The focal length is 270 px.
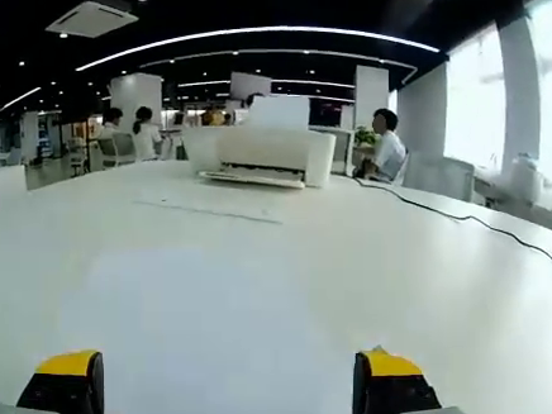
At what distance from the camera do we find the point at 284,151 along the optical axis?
698 mm

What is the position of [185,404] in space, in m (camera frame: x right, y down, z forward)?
(-0.045, 0.106, 0.108)

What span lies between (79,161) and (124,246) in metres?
4.778

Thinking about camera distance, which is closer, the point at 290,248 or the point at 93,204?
the point at 290,248

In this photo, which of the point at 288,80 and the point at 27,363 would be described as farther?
the point at 288,80

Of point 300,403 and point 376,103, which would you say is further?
point 376,103

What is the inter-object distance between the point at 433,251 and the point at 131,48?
5161 mm

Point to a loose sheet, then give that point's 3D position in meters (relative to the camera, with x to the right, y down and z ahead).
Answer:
(201, 333), at (-0.050, 0.089, 0.167)

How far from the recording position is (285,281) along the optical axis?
0.814ft

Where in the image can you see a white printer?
[265,156]

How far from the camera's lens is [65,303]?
164 mm

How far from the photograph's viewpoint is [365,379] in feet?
0.260

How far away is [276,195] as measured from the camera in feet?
1.886

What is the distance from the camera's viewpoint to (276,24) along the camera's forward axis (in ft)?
11.244

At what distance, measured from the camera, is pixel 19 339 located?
10.8 centimetres

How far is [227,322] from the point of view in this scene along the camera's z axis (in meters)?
0.182

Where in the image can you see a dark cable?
(491, 225)

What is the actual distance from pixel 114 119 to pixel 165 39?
71.45 inches

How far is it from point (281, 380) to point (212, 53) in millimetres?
5869

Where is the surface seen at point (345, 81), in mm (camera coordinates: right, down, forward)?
(1756, -3017, 5805)
